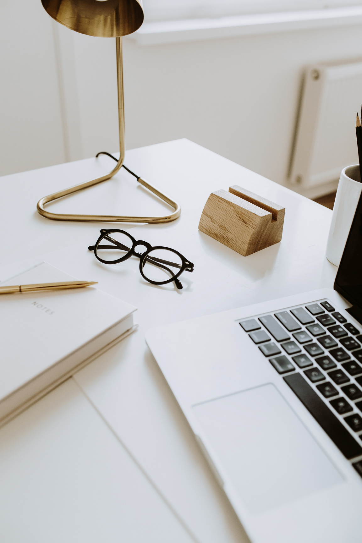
width across the wooden phone stand at 242,220: 78 millimetres.
the eyeglass frame at 143,256 major axis length: 125 millimetres.
Distance (the wooden phone stand at 242,220, the black eyeglasses at 147,259): 129 millimetres.
